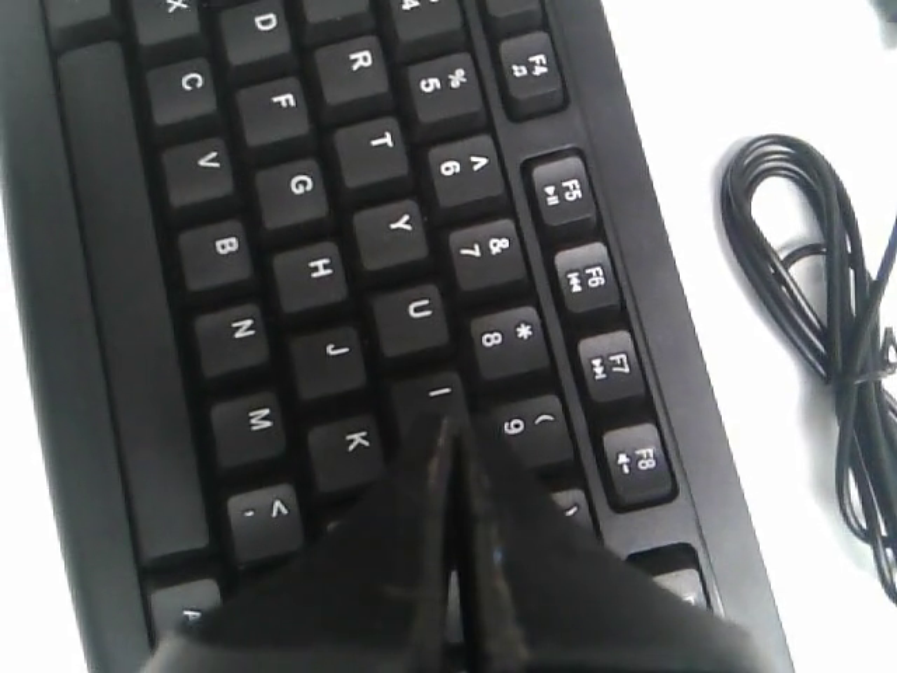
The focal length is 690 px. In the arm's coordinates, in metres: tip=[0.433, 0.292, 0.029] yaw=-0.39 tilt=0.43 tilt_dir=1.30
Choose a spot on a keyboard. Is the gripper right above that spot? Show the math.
Keyboard: pixel (310, 225)
Going straight down, the gripper lands at: (458, 479)
Offset right in the picture ≈ -0.034 m
Offset up in the picture ≈ 0.053 m
Picture right, in the arm's axes = (cos(yaw), sin(yaw)) = (cos(-0.39), sin(-0.39)) = (0.925, -0.380)
Picture up, in the arm's axes = (-sin(yaw), cos(yaw)) = (0.380, 0.925)
Move = offset right × picture right + offset up × picture up = -0.034 × (0.925, -0.380) + 0.053 × (0.380, 0.925) = (-0.011, 0.062) m
Target = tip + move = (0.433, 0.292) + (-0.011, 0.062) = (0.422, 0.354) m
Distance to move = √((-0.011)² + 0.062²) = 0.063 m
Lined up (within 0.02 m)? 0.063 ≥ 0.02, so no
